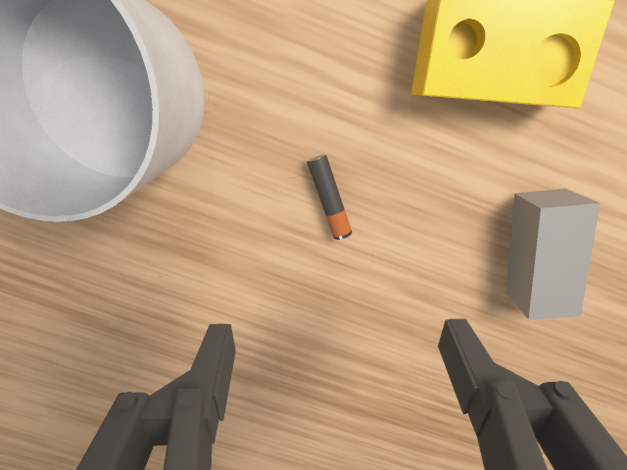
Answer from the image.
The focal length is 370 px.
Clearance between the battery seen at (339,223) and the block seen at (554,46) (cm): 4.9 centimeters
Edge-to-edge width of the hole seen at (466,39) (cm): 1.4 centimeters
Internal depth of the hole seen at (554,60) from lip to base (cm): 0.5 centimeters
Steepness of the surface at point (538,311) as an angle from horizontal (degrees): 0°
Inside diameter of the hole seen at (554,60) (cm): 1.9 centimeters
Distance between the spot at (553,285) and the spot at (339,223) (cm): 10.9 centimeters
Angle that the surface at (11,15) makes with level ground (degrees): 86°
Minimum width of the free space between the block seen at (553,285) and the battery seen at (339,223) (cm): 8.5 centimeters
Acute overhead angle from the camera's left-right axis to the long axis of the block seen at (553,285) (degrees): 84°
